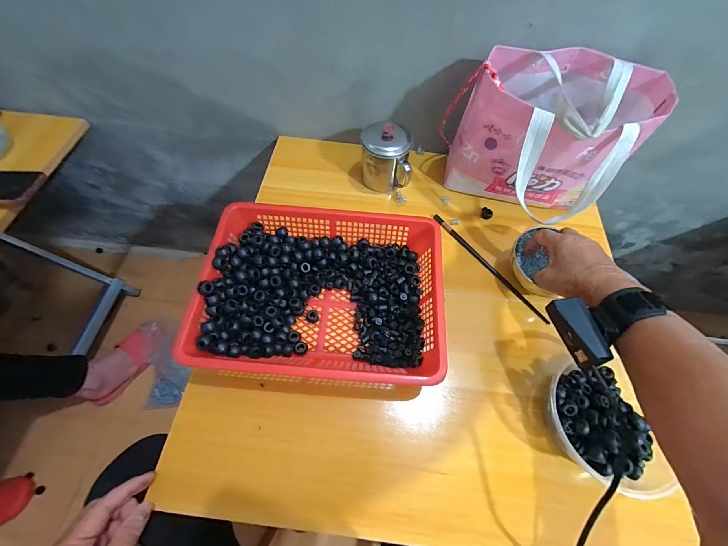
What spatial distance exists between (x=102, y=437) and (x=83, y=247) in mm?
594

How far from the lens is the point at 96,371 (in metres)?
0.746

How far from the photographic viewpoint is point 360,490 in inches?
13.10

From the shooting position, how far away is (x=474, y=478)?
0.352 m

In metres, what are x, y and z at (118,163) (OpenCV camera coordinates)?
(-0.620, -0.277, 0.780)

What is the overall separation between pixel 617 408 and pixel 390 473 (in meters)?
0.267

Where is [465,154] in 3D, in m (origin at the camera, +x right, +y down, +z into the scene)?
(0.157, -0.184, 0.478)

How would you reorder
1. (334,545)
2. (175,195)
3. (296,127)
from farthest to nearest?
(175,195)
(334,545)
(296,127)

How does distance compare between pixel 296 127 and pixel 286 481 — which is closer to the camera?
pixel 286 481

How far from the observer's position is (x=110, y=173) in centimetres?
80.2

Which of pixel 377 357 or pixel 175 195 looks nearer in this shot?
pixel 377 357

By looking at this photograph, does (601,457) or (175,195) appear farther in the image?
(175,195)

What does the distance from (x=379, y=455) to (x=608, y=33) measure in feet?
2.017

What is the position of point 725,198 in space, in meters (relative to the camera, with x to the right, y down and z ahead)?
(0.710, -0.147, 0.606)

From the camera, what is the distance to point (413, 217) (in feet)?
1.433

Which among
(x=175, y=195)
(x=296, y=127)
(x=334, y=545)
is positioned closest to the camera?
(x=296, y=127)

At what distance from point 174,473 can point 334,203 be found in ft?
1.427

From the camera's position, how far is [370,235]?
17.88 inches

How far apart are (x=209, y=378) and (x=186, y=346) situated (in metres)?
0.069

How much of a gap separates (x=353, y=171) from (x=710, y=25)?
1.679 ft

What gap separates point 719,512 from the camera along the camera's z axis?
0.197m

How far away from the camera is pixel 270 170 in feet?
1.859

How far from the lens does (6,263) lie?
2.505 ft
